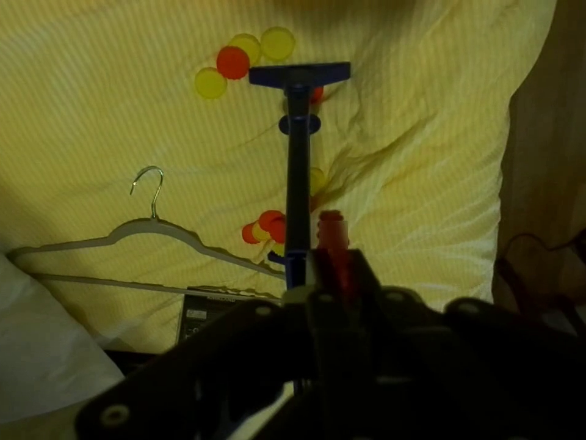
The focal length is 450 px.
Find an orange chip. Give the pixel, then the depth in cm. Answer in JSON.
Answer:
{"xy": [268, 217], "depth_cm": 57.0}

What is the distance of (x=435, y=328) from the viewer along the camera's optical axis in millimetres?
109

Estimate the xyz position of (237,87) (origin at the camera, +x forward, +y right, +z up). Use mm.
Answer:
(449, -57, 134)

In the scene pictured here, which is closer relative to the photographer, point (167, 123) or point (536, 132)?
point (167, 123)

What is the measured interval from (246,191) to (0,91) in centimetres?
27.5

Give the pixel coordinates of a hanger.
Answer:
(151,225)

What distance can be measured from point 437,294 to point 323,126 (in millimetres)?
345

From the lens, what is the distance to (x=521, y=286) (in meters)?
1.961

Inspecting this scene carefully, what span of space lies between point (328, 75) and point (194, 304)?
39.0 cm

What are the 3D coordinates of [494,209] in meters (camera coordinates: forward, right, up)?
(0.625, 0.269, 0.013)

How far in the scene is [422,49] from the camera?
40.6 centimetres

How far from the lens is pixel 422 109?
43.4cm

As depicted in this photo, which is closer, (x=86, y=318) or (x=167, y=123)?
(x=167, y=123)

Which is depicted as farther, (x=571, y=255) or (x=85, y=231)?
(x=571, y=255)

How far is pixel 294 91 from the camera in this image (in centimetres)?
41.2

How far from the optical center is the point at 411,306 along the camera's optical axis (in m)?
0.127

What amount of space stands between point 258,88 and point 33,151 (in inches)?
10.07

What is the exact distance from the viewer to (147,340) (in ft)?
2.439

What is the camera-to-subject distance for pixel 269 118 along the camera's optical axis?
0.477 m
